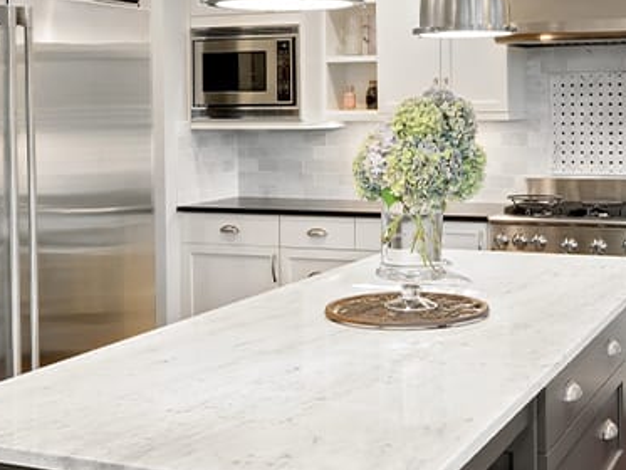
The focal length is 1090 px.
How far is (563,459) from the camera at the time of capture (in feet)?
7.92

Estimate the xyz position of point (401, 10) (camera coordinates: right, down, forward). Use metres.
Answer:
(0.46, -1.15, 5.55)

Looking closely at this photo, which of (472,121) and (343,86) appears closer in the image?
(472,121)

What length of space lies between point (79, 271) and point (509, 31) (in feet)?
6.39

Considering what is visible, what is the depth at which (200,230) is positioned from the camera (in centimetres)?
594

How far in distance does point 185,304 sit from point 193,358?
369 cm

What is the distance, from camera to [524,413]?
2.19 metres

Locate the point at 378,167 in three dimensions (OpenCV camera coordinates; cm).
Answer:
(16, -16, 259)

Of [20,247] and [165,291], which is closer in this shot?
[20,247]

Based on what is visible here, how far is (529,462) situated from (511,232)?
2.90 m

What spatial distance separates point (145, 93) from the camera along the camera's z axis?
447cm

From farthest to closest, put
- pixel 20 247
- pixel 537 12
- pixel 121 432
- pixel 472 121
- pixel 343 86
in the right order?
pixel 343 86, pixel 537 12, pixel 20 247, pixel 472 121, pixel 121 432

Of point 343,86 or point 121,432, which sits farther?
point 343,86

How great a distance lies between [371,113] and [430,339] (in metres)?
3.39

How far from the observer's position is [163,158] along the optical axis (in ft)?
19.6

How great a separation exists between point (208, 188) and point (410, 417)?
14.9 ft

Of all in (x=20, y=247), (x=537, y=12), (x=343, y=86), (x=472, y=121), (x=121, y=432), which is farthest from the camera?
(x=343, y=86)

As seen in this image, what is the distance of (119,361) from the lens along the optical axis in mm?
2358

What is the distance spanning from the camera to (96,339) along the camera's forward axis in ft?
14.0

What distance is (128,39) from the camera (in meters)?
4.35

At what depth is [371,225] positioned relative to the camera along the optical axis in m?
5.47

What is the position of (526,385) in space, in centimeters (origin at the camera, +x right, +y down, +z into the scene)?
(40, 28, 205)

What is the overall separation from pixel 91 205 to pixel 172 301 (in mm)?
1908
